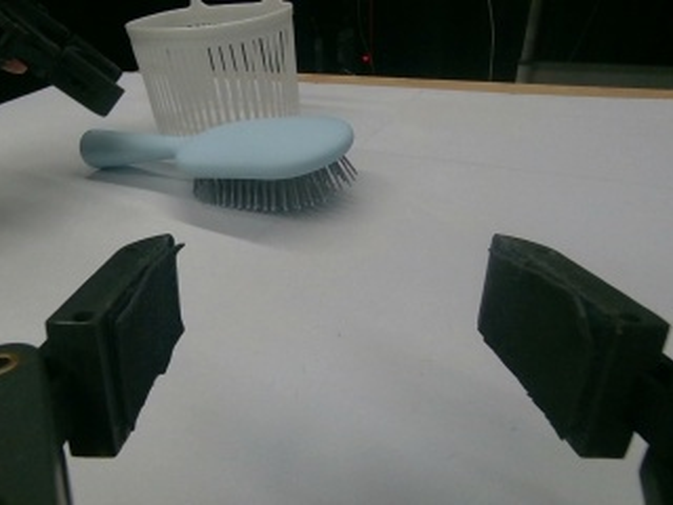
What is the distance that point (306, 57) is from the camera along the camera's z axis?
1894 mm

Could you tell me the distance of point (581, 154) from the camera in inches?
12.37

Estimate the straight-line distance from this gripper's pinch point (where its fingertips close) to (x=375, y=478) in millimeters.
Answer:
70

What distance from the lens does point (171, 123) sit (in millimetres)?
352

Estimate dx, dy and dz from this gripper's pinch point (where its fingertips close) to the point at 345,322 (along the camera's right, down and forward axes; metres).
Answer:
(0.006, 0.022, 0.085)

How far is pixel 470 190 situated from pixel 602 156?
97mm

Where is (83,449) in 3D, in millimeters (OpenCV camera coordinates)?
(-41, 32, 70)

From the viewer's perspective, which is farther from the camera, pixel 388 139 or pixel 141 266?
pixel 388 139

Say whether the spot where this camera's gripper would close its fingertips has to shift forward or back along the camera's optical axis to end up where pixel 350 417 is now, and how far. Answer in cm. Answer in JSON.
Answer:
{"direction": "forward", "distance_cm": 4.7}

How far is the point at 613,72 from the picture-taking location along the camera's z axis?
4.829 feet

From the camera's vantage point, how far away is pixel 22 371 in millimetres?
59

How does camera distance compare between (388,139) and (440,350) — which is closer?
(440,350)

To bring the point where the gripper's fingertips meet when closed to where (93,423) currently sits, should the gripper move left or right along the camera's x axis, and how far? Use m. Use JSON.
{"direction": "left", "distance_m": 0.036}

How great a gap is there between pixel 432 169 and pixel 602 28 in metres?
1.49

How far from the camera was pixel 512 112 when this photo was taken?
38.4cm

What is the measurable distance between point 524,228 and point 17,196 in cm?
34.6

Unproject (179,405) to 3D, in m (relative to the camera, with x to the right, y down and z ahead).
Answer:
(-0.059, 0.058, 0.166)

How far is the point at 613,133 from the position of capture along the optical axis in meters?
0.34

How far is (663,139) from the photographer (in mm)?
323

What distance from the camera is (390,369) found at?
177 mm

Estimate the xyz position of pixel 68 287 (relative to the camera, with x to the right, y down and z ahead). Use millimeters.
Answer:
(-143, 19, 229)

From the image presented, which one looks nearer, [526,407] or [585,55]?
[526,407]

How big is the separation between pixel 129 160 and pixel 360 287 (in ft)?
0.70

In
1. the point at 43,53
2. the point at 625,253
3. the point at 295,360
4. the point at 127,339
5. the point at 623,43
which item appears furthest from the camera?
the point at 623,43

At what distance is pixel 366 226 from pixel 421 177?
6.6cm

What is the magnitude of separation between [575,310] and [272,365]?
0.410 feet

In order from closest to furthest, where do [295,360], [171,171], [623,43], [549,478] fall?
[549,478]
[295,360]
[171,171]
[623,43]
